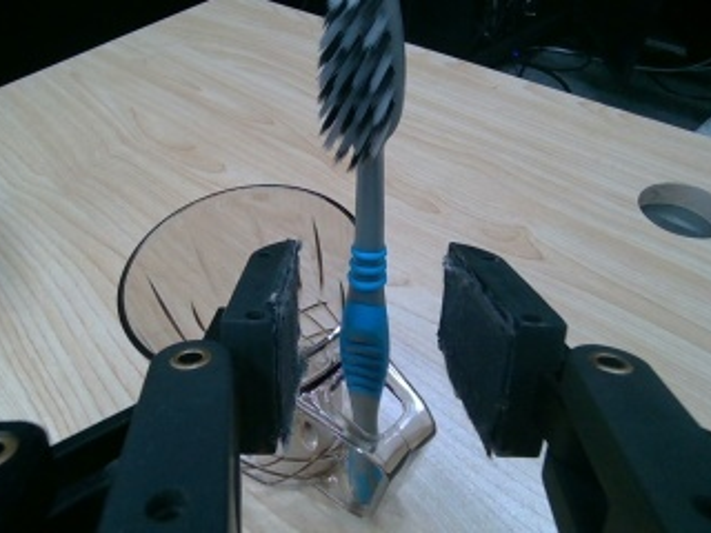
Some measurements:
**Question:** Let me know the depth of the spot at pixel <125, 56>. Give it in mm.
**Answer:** 482 millimeters

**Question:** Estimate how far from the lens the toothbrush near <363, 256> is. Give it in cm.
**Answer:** 10.6 centimeters

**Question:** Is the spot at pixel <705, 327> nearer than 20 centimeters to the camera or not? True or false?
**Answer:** false

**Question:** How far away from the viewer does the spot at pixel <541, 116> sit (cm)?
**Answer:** 37.2 centimeters

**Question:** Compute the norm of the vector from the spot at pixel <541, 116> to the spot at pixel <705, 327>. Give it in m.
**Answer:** 0.196 meters

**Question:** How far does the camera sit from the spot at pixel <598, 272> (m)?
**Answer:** 0.269 meters

